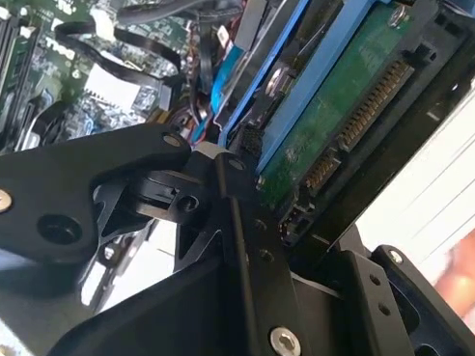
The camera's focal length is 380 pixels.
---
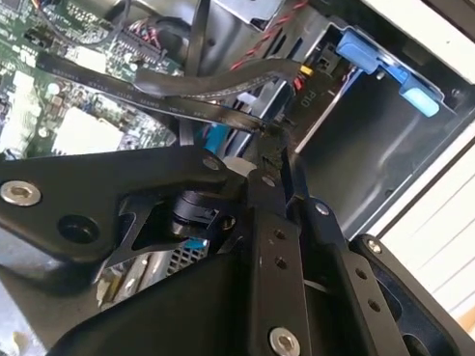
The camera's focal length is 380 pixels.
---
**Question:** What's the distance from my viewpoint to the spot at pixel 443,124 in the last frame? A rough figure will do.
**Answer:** 0.16 m from the camera.

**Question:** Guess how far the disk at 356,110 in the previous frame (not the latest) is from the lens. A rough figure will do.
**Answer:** I'd say 0.09 m.

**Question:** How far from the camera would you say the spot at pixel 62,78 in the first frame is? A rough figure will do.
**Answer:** Roughly 0.37 m.

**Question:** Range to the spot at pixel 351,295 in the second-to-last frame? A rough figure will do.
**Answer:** Its depth is about 0.09 m.

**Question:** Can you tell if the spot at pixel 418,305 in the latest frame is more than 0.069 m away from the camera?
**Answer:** Yes.

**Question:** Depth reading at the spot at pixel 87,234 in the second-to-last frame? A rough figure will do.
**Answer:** 0.07 m.

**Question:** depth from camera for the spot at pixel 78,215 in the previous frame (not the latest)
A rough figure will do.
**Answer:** Approximately 0.07 m.

